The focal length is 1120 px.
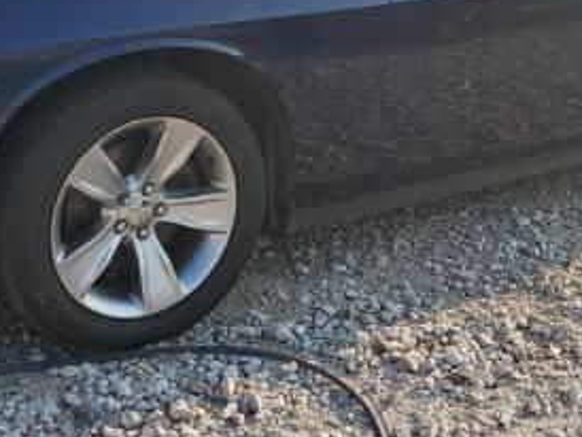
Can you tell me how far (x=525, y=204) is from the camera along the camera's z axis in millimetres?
4216

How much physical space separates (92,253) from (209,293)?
385 millimetres

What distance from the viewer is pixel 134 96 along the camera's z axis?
110 inches

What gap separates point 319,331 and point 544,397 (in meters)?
0.65

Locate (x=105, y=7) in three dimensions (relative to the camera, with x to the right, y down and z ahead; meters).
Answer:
(-0.46, -0.52, 2.73)

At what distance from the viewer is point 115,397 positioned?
2.81m

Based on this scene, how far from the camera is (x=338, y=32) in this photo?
10.2 feet

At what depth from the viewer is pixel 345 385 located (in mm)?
2924

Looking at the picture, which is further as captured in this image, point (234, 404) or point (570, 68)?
point (570, 68)

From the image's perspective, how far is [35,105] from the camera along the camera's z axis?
2.70 metres

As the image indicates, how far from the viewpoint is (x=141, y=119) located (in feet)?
9.26

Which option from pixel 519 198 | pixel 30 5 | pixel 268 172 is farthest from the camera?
pixel 519 198

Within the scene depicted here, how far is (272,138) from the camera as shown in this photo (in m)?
3.16

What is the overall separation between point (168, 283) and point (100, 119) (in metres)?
0.53

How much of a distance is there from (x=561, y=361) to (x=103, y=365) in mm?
1246

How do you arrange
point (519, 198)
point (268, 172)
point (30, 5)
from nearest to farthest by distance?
point (30, 5), point (268, 172), point (519, 198)

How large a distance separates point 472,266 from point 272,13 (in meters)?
1.18

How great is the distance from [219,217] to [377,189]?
57 centimetres

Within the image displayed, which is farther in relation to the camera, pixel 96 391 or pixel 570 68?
pixel 570 68

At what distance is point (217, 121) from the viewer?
2961mm

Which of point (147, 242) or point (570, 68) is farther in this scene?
point (570, 68)

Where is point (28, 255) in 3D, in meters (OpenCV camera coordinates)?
(-0.64, 0.09, 2.75)

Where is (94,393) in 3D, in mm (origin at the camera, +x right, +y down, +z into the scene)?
(-488, 432, 2831)
